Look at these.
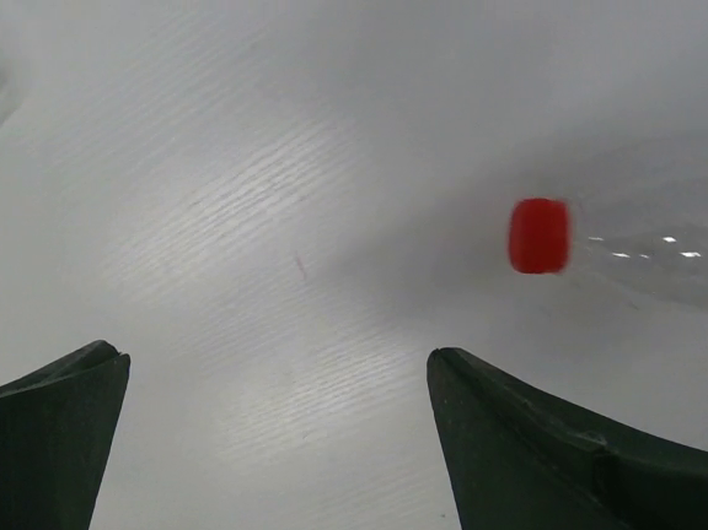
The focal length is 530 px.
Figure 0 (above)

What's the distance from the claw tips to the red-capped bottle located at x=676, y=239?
213 millimeters

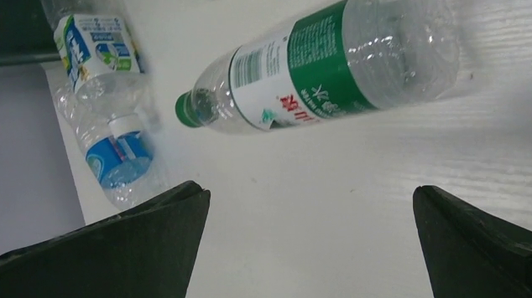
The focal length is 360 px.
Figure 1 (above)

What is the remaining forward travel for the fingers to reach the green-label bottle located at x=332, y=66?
62 millimeters

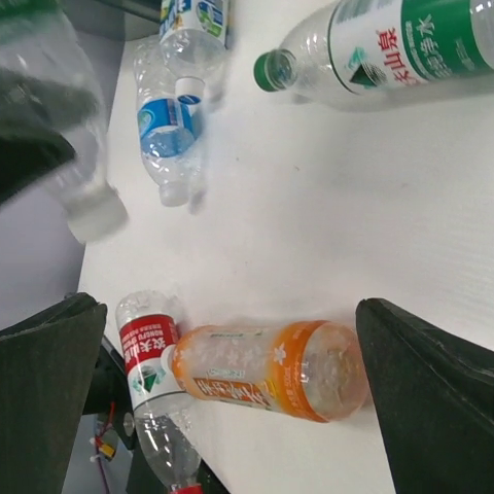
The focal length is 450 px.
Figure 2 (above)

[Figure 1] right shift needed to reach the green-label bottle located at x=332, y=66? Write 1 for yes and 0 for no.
1

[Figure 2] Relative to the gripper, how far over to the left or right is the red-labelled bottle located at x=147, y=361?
left 88 millimeters

